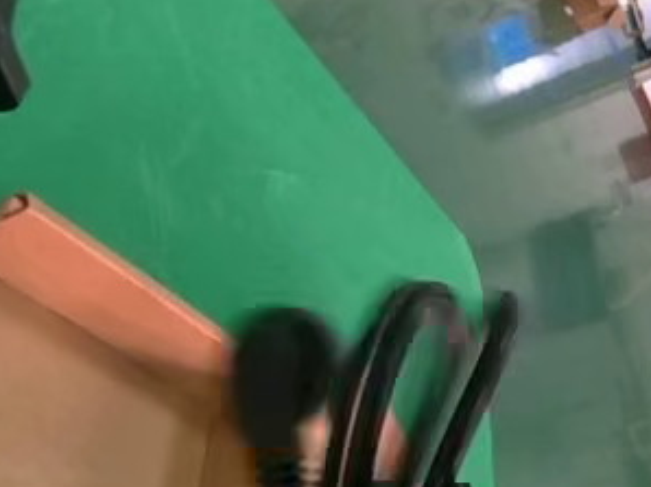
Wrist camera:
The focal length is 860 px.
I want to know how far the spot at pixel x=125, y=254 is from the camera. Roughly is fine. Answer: I'd say 45 centimeters.
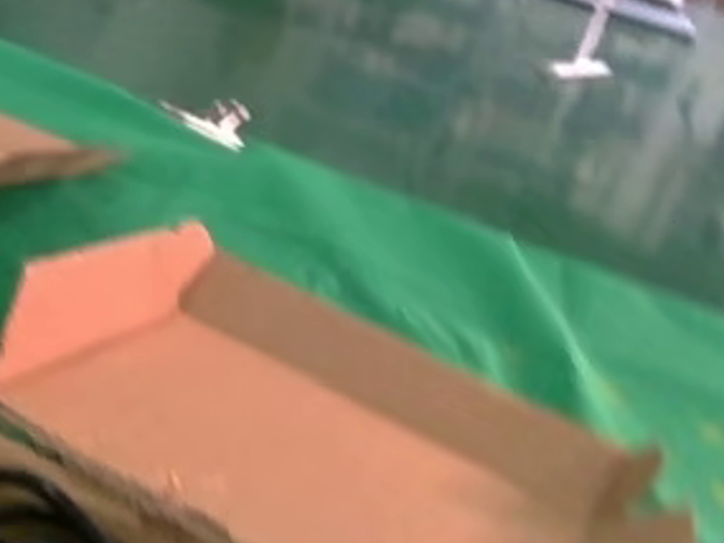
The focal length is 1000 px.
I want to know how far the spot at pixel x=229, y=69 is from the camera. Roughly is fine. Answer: I'd say 281 centimeters.
